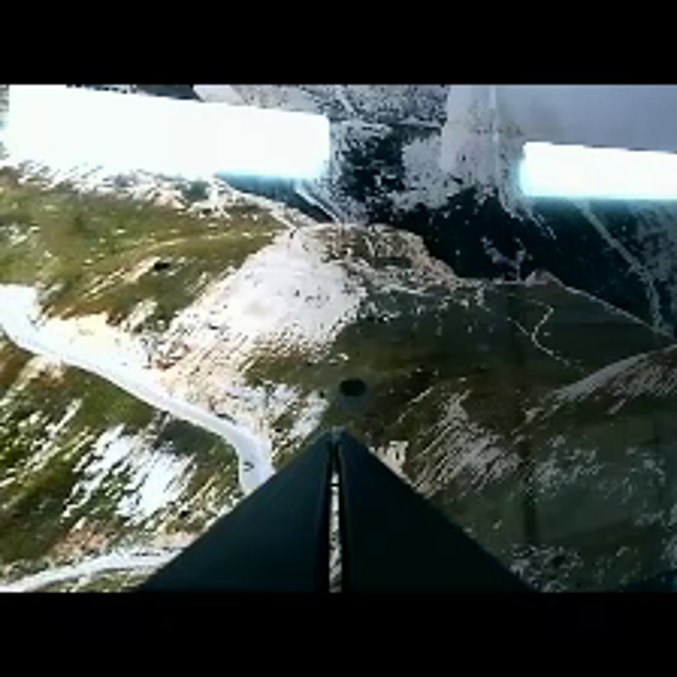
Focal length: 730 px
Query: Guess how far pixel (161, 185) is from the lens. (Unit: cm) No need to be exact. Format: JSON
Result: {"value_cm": 37}
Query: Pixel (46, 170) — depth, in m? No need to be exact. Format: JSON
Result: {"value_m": 0.34}
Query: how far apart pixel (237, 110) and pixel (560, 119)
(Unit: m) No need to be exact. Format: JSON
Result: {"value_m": 0.25}
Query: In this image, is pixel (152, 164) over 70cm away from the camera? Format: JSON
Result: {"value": false}
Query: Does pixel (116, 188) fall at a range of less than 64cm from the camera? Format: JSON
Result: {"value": true}
